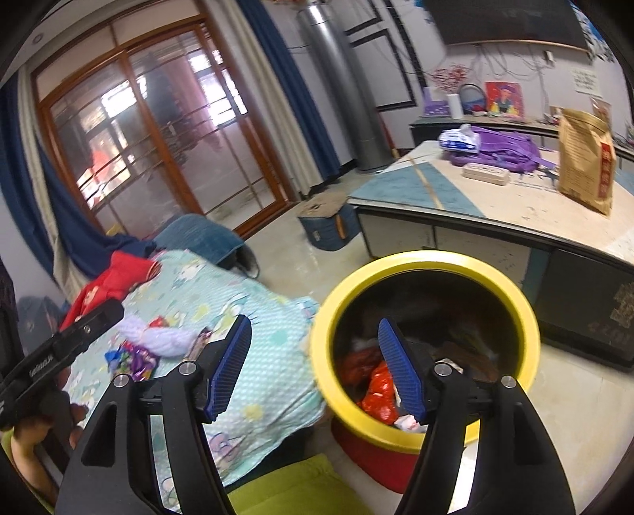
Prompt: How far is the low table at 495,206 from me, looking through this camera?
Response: Maybe 1.6 ft.

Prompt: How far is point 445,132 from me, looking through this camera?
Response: Maybe 2.4 ft.

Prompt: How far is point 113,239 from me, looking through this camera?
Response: Maybe 4.1 ft.

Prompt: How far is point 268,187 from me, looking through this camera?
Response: Maybe 7.2 ft.

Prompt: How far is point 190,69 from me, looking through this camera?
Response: Maybe 4.6 ft.

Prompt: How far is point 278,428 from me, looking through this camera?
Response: Maybe 0.7 ft.

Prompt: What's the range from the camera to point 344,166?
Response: The depth is 7.8 ft.

